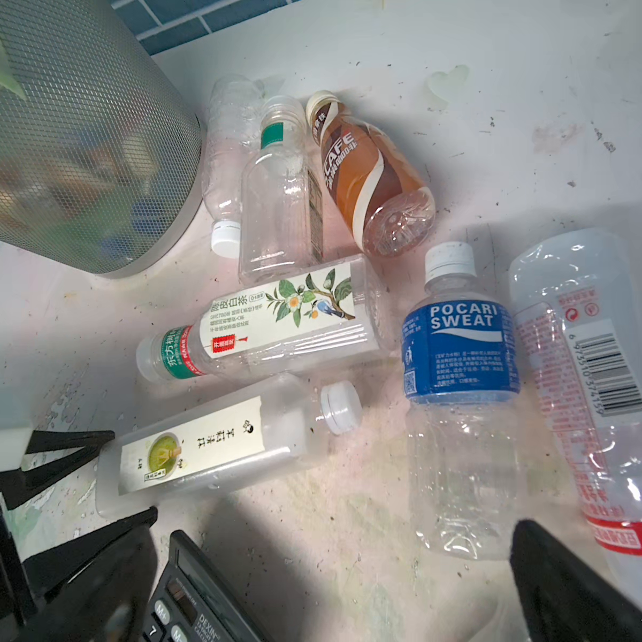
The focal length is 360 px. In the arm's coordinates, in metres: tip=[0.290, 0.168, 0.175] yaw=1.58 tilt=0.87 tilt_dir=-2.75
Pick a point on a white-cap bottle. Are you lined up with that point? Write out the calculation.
White-cap bottle: pixel (254, 435)
Where the gripper would land if lowered vertically: (416, 501)
Gap right in the image ≈ -0.093 m
Gap up in the image ≈ 0.035 m
Image right, in the arm's axes = (cos(yaw), sin(yaw)) = (cos(1.58), sin(1.58)) = (-0.009, 1.000)
Image up, in the arm's axes = (-sin(yaw), cos(yaw)) = (-1.000, -0.009)
Move = gap right · image right + gap up · image up = -0.093 · (-0.009, 1.000) + 0.035 · (-1.000, -0.009) = (-0.034, -0.093) m
New position = tip + move = (0.290, 0.168) + (-0.034, -0.093) = (0.256, 0.075) m
Distance to move = √((-0.034)² + (-0.093)²) = 0.099 m
Lined up (within 0.02 m)? 0.099 ≥ 0.02, so no
